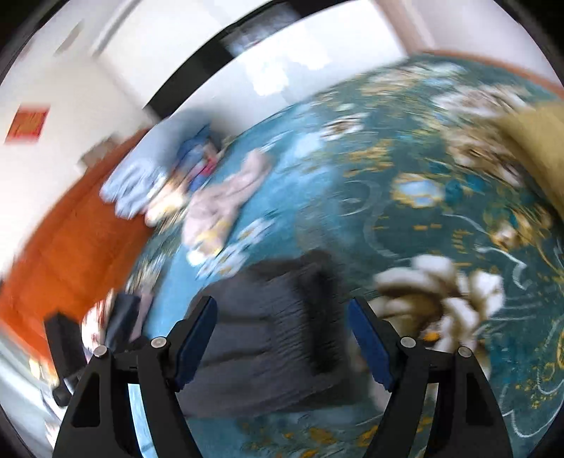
<question>Verify: point (193,330) has smaller depth from the camera than point (396,170).
A: No
B: Yes</question>
<answer>B</answer>
<question>Verify: point (249,99) has smaller depth from the camera than point (175,229).
A: No
B: Yes</question>
<answer>A</answer>
<question>Verify: point (458,197) has smaller depth from the camera than point (150,178).
A: No
B: Yes</question>
<answer>B</answer>
<question>What depth would a depth sensor at the camera report for point (452,214)?
A: 19.7 centimetres
B: 46.8 centimetres
C: 30.3 centimetres
D: 12.7 centimetres</question>
<answer>A</answer>
<question>Roughly how far is point (249,99) from point (452,214) in the actual scene?
A: 167.0 centimetres
B: 293.8 centimetres</question>
<answer>A</answer>
<question>I'm wondering how far point (193,330) is from point (396,170).
A: 350.6 centimetres
B: 35.0 centimetres
C: 162.7 centimetres
D: 75.5 centimetres</question>
<answer>B</answer>
